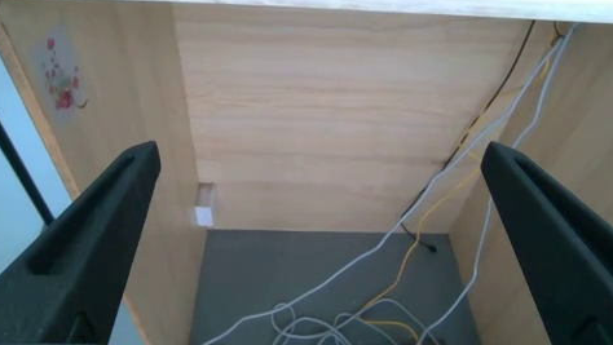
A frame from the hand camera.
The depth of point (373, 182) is 116 cm.
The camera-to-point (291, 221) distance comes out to 128 cm.
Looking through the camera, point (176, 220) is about 88 cm away.
